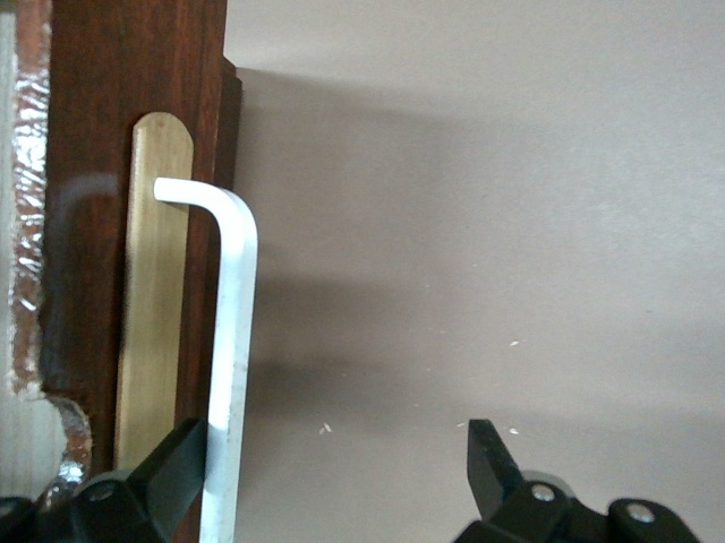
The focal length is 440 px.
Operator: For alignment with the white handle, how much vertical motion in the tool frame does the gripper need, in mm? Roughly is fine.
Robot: up by 79
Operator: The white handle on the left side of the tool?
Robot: Yes
